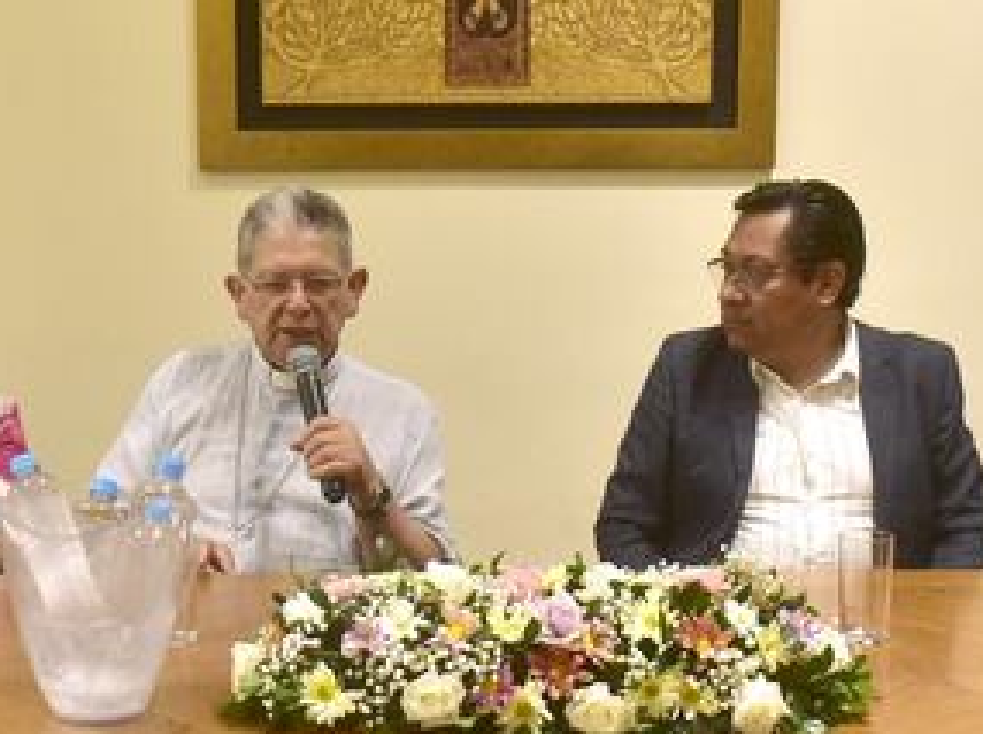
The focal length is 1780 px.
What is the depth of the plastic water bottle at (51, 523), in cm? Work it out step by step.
Endpoints: (10, 458), (87, 610)
True size ~ 16.0 cm
Size in pixels = sqrt((87 - 10)**2 + (610 - 458)**2) = 170 px
Distance from the camera = focal length * true size / size in pixels = 1780 * 16.0 / 170 = 167.5 cm
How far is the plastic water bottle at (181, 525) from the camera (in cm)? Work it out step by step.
Endpoints: (163, 454), (190, 641)
True size ~ 18.6 cm
Size in pixels = sqrt((190 - 163)**2 + (641 - 454)**2) = 189 px
Distance from the camera = focal length * true size / size in pixels = 1780 * 18.6 / 189 = 175.2 cm
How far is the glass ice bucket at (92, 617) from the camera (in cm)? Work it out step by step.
Endpoints: (92, 501), (92, 726)
True size ~ 21.1 cm
Size in pixels = 726 - 501 = 225 px
Distance from the camera = focal length * true size / size in pixels = 1780 * 21.1 / 225 = 166.9 cm
